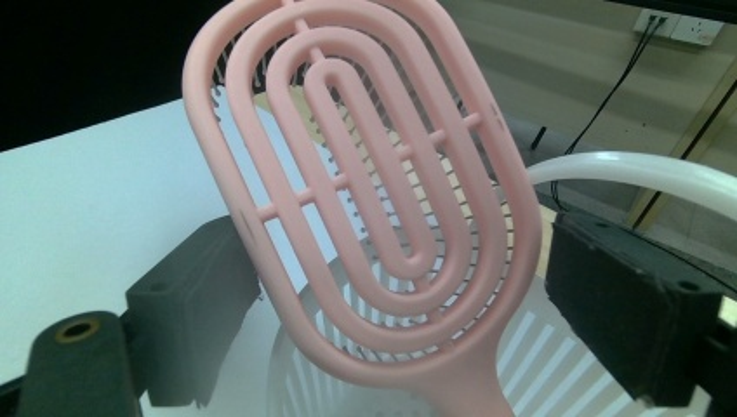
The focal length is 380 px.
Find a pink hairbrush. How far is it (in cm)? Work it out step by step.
Position in the image: (440, 313)
Endpoints: (255, 260), (514, 145)
Apparent span = sqrt((514 - 255)^2 + (260 - 145)^2) = 283 px
Physical span ≈ 6.7 cm
Depth = focal length * physical span / apparent span = 380 * 6.7 / 283 = 9.0 cm
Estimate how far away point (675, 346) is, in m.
0.06
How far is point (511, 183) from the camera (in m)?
0.10
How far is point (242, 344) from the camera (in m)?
0.19
